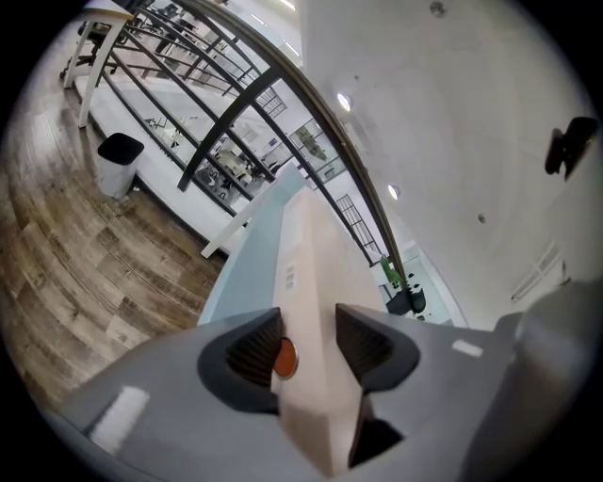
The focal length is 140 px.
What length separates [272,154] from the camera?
19.258 feet

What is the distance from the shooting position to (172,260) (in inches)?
23.53

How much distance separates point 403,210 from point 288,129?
226.96 inches

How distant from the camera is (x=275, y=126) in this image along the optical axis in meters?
0.534

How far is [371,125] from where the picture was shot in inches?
140.45

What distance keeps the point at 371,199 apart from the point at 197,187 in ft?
3.610

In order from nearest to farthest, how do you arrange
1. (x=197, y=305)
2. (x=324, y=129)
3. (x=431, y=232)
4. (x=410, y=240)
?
(x=324, y=129)
(x=197, y=305)
(x=431, y=232)
(x=410, y=240)

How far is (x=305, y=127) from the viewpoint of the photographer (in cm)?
509.5

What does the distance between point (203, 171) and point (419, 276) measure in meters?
7.934

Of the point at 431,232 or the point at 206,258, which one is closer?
the point at 206,258

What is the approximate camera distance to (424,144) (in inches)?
93.78

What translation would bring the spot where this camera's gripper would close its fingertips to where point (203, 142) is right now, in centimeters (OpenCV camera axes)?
(-51.6, -54.0, 43.2)

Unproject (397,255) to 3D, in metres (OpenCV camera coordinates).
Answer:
(0.752, 0.132, 1.034)

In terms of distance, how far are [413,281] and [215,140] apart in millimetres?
6366

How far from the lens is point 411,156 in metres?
3.090

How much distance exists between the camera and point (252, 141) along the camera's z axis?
17.035 ft

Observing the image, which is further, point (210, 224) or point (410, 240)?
point (410, 240)

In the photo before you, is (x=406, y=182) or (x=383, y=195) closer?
(x=406, y=182)

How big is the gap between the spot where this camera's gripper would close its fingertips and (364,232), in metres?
5.733

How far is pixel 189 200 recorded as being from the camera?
0.739 m

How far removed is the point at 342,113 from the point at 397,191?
3.528 meters

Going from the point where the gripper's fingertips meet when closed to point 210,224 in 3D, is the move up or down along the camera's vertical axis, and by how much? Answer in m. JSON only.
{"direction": "up", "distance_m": 0.148}

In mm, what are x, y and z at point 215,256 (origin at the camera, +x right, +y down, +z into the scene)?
(-574, 111, 828)

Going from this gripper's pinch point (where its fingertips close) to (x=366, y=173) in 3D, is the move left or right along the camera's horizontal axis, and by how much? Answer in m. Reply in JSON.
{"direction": "right", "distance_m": 0.310}

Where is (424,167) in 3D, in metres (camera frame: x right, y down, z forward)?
(3.197, -1.932, 2.878)

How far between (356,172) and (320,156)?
622.5 cm

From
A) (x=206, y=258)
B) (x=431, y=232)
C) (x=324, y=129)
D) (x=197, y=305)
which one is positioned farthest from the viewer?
(x=431, y=232)
